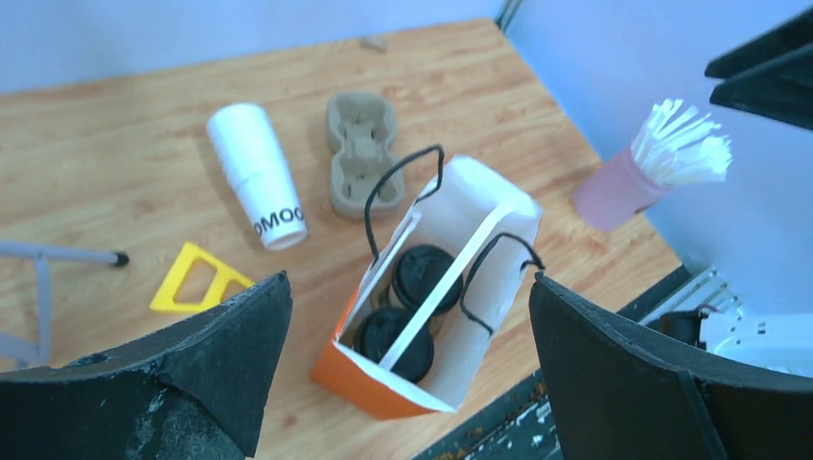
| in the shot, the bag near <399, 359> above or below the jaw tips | below |
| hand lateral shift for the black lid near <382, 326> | left 3.3 centimetres |
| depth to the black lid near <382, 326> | 43.9 centimetres |
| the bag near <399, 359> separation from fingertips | 30.6 centimetres |
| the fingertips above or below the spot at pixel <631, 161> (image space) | below |
